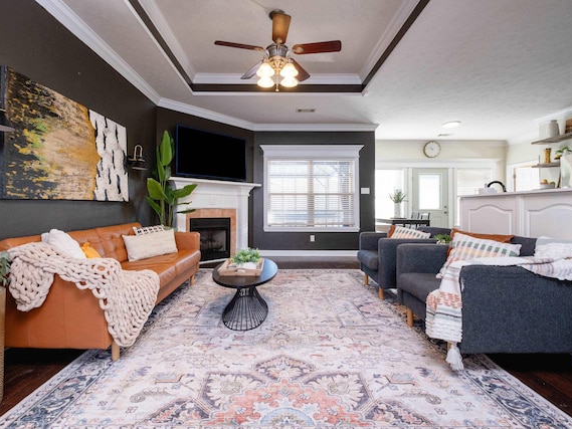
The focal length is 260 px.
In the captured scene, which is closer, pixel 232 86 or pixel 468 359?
pixel 468 359

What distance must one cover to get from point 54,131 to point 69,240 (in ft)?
3.25

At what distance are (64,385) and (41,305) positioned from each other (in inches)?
19.1

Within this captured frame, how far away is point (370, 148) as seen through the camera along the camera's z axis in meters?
5.41

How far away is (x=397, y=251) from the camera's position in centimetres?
245

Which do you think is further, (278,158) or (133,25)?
(278,158)

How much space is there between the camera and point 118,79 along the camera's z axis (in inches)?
119

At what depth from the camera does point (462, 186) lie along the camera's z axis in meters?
6.88

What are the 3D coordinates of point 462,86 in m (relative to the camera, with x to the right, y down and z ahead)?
(2.43, -1.76, 3.77)

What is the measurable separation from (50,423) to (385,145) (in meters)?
7.20

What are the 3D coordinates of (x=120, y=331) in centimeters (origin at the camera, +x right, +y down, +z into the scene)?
(-104, 73, 159)

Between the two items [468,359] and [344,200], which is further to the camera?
[344,200]

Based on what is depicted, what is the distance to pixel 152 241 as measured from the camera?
2.92m

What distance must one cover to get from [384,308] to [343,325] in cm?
61

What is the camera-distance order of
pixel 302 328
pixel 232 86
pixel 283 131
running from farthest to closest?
pixel 283 131, pixel 232 86, pixel 302 328

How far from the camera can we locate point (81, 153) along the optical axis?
2.42m

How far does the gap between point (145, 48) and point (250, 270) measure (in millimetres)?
2596

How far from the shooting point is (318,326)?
87.2 inches

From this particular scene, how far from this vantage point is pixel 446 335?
158 centimetres

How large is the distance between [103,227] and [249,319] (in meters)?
1.87

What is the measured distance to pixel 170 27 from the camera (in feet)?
9.11

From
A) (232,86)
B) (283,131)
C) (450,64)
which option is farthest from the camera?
(283,131)

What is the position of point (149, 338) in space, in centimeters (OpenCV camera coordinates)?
(-104, 94, 195)
